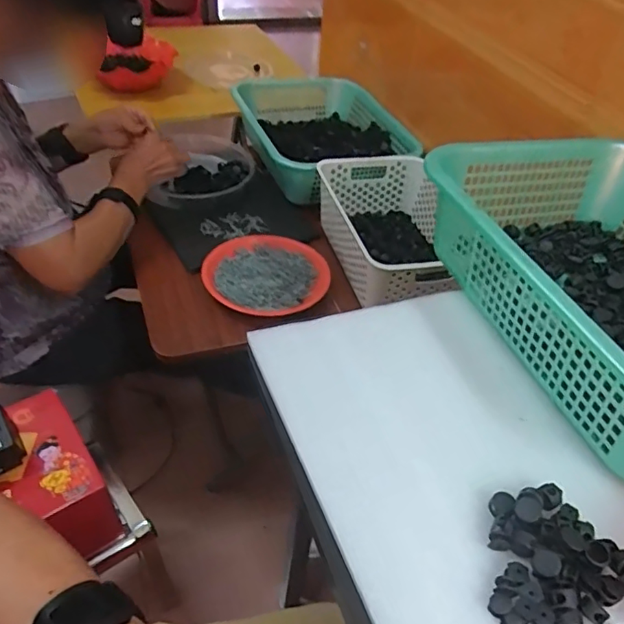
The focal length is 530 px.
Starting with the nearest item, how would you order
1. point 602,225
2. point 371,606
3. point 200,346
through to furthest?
point 371,606 < point 602,225 < point 200,346

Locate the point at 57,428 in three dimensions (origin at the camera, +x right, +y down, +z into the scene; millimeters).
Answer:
(-344, 160, 712)

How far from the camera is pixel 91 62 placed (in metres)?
1.23

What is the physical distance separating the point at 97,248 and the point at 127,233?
50 mm

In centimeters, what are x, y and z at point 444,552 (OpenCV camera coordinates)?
(8.6, 15.7, 33.0)

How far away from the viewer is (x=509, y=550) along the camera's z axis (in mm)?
328

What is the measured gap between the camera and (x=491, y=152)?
0.58 meters

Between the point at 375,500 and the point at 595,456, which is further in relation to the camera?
the point at 595,456

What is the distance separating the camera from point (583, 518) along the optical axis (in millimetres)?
349

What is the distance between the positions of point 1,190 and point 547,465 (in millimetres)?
693

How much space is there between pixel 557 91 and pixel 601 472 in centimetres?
127.1

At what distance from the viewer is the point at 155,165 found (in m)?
0.91

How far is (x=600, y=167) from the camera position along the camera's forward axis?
629 mm

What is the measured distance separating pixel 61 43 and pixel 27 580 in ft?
4.08

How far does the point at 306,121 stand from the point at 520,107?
555 millimetres

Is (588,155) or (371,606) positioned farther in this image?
(588,155)

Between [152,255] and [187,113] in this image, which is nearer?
[152,255]

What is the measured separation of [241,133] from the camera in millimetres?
1747

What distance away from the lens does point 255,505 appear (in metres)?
1.10

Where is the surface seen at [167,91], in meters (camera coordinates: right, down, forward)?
(-0.346, -0.518, 1.355)

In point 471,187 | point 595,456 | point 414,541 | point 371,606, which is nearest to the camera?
point 371,606

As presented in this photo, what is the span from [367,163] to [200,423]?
62.8 cm

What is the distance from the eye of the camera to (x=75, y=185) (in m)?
1.06
